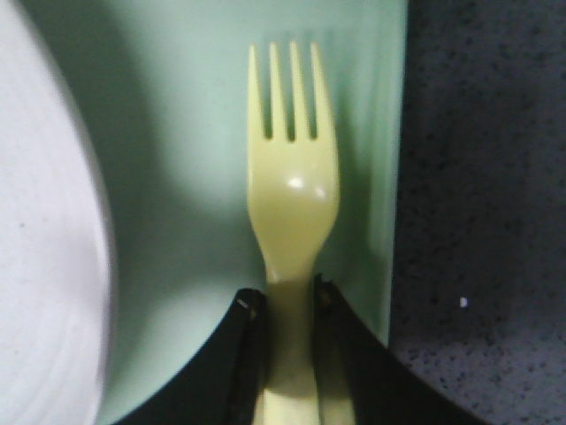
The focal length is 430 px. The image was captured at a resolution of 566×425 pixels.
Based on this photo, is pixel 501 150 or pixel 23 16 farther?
pixel 501 150

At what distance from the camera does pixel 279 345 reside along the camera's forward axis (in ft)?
0.357

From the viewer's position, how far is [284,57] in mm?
116

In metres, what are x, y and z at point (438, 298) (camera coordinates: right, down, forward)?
(0.048, 0.029, 0.133)

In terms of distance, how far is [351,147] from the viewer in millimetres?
121

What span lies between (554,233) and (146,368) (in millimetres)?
131

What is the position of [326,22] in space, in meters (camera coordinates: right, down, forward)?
(0.012, -0.047, 0.114)

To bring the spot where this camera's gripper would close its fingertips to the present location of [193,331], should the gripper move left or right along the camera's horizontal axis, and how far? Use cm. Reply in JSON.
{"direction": "left", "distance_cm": 3.0}

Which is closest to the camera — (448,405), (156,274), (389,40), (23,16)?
(448,405)

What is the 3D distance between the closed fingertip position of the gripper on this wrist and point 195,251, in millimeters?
36

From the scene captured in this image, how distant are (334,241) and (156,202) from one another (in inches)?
2.10

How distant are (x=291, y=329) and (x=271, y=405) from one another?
0.019 meters

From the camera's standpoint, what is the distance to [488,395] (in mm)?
141

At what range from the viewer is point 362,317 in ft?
0.435

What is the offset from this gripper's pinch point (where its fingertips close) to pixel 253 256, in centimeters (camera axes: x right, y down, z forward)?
(-1.1, -1.6, 1.4)

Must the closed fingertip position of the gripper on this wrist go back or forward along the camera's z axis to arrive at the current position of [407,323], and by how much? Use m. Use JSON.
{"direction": "forward", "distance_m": 0.019}

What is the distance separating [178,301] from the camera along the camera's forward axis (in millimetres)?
135

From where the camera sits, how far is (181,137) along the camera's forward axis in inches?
4.82

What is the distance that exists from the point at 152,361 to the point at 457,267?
3.92 inches

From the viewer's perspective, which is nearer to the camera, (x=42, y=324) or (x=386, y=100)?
(x=386, y=100)

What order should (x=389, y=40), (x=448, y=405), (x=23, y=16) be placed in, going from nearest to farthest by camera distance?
(x=448, y=405) < (x=23, y=16) < (x=389, y=40)

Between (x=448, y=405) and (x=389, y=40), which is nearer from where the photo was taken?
(x=448, y=405)

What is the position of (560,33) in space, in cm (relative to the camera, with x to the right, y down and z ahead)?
(7.3, -4.4, 11.5)

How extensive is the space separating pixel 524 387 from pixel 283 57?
12.6cm

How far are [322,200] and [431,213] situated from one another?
0.126ft

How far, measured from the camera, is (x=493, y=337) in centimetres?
13.6

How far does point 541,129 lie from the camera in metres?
0.120
